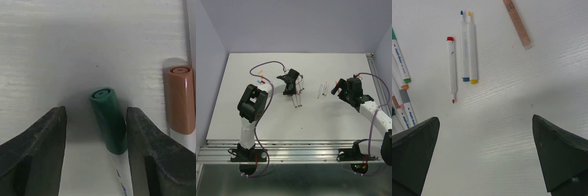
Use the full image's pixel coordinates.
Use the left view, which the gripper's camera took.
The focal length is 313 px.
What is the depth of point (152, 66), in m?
0.14
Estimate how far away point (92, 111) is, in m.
0.15
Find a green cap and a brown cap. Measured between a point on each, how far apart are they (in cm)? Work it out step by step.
Green cap: at (108, 120), depth ≈ 14.2 cm
Brown cap: at (179, 100), depth ≈ 14.2 cm
Offset in the image plane ≈ 3.4 cm
Depth offset = 14.2 − 14.2 = 0.0 cm
Distance = √(offset in the image plane² + depth offset²) = √(3.4² + 0.0²) = 3.4 cm
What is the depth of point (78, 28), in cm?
13.5
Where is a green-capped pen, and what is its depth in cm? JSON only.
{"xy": [124, 187], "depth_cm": 16.6}
